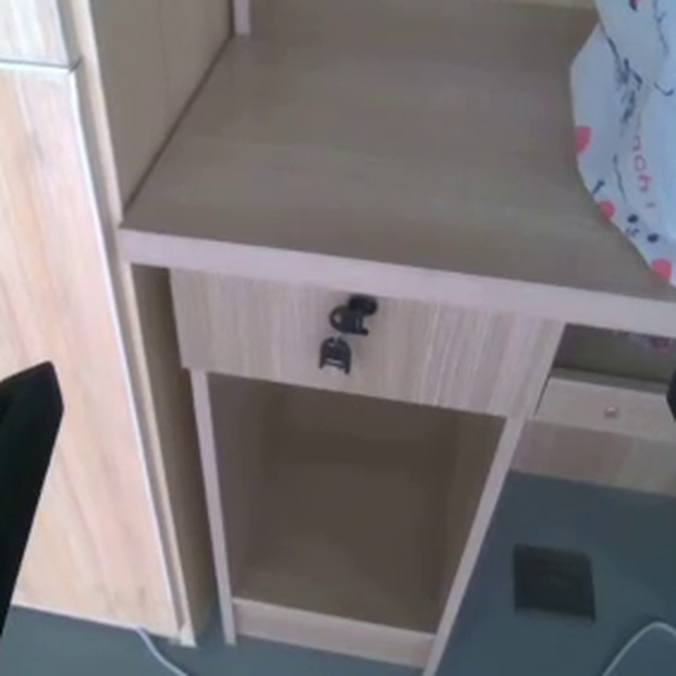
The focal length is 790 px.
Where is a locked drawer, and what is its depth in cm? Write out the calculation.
Position in the image: (409, 352)
Edge pixels: (178, 318), (547, 371)
Apparent size = sqrt((547 - 178)**2 + (371 - 318)**2) = 373 px
True size ~ 27.3 cm
Depth = focal length * true size / apparent size = 790 * 27.3 / 373 = 57.8 cm
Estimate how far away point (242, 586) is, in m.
0.957
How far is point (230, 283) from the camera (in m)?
0.554
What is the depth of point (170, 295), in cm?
63.2
